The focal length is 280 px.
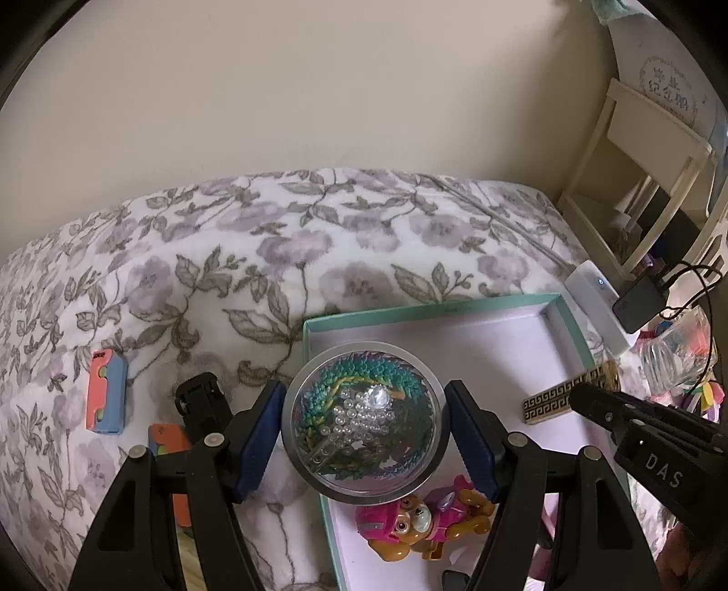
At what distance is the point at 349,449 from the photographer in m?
0.100

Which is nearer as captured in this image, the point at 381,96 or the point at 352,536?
the point at 352,536

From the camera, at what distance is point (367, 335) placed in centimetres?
20.3

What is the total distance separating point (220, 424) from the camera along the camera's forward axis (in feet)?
0.471

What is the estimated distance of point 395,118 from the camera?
1.014 feet

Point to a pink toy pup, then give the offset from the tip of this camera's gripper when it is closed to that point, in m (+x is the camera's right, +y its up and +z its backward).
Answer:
(419, 523), offset (0.029, -0.073, 0.019)

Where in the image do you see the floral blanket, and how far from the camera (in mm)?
(273,255), 247 mm

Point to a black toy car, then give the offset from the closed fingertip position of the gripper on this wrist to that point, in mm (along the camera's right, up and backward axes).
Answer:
(203, 405), offset (-99, -23, -17)

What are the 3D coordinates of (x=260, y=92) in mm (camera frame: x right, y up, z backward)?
(-128, 277, -252)

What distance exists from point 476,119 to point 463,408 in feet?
1.339

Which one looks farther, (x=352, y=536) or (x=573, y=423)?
(x=573, y=423)

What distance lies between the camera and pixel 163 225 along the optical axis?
268 millimetres

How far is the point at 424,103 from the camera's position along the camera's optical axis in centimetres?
29.3

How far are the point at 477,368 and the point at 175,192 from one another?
42.8cm

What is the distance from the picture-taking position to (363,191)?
0.316 m

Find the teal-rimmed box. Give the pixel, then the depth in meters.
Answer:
[432, 309], 0.198 meters

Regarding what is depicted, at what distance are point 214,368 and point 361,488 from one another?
14.5 cm

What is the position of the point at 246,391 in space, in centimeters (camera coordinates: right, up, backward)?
(-8.2, -5.6, -17.9)

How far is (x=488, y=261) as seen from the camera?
26.9 centimetres

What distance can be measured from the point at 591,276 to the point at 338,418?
0.314 meters

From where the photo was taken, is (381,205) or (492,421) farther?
(381,205)
